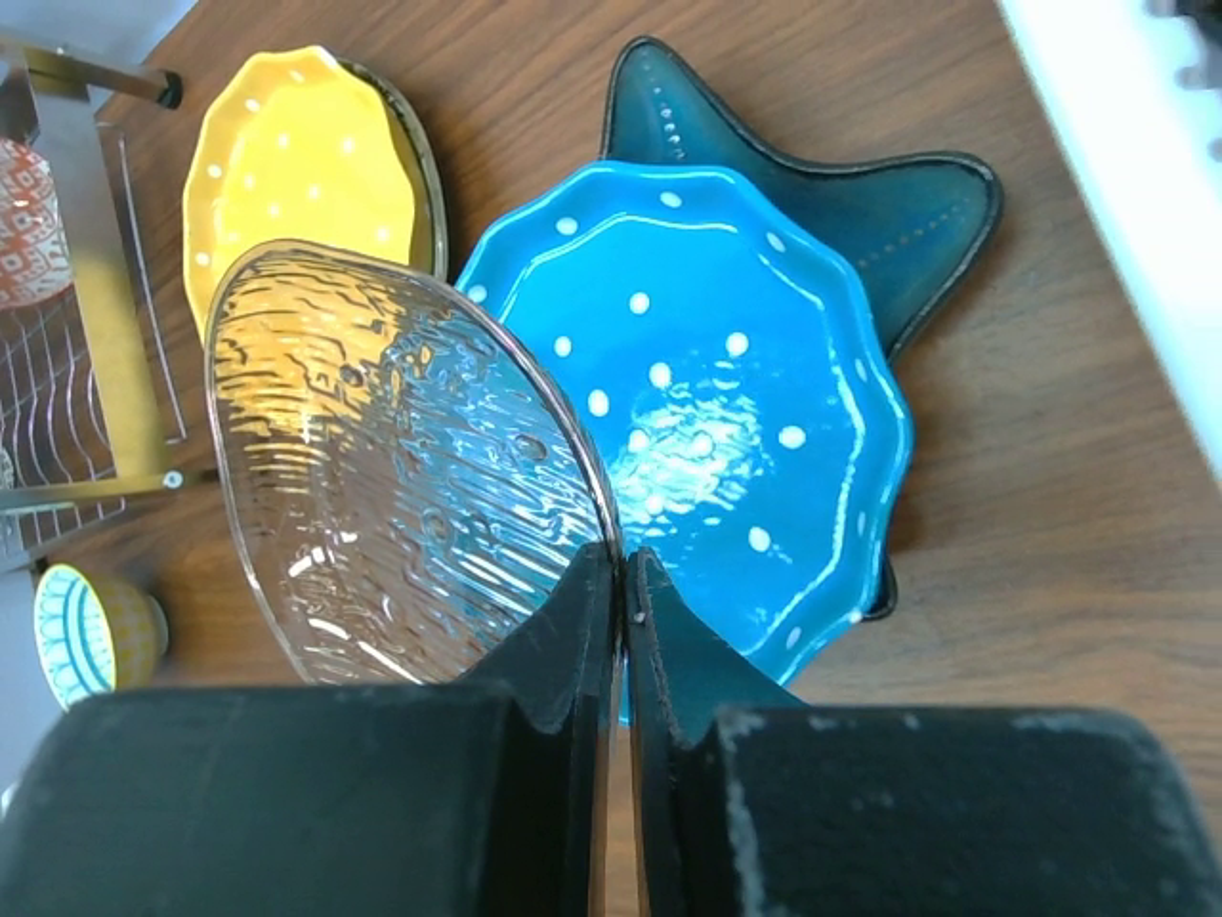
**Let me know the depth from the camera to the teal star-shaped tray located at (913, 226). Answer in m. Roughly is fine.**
0.25 meters.

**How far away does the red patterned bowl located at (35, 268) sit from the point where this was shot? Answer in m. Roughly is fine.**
0.50 meters.

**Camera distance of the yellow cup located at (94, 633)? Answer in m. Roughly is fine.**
0.57 meters.

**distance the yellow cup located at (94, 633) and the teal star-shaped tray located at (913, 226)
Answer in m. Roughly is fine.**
0.64 meters.

